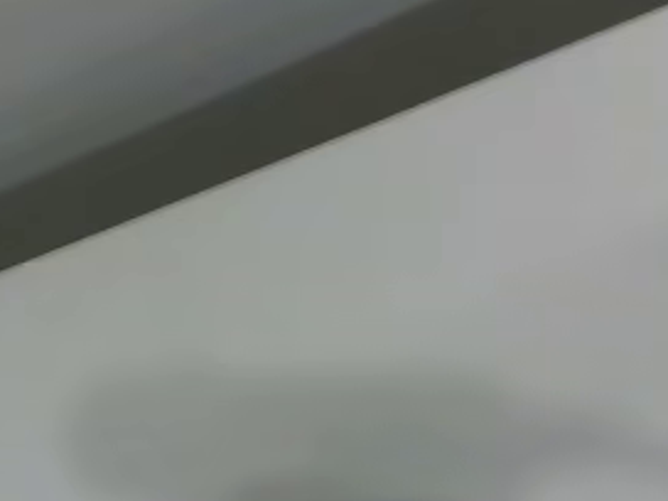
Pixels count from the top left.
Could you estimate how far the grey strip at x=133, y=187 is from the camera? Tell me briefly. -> It's about 41.8 cm away.
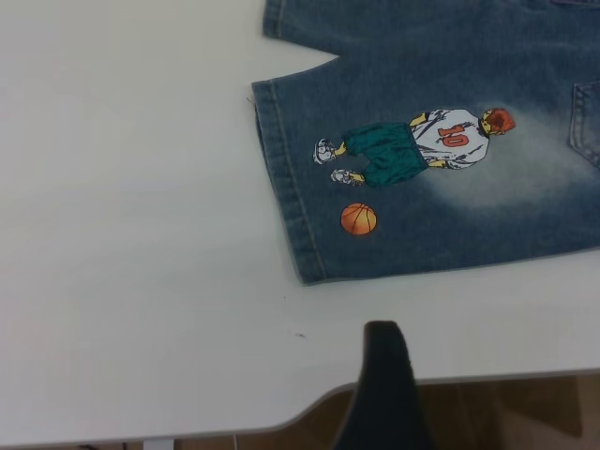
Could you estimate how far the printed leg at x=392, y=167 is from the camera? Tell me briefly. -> It's about 44.4 cm away.
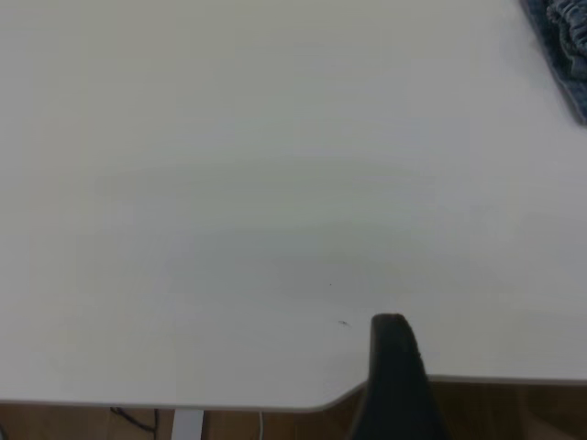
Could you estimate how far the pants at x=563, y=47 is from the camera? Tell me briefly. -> It's about 49.2 cm away.
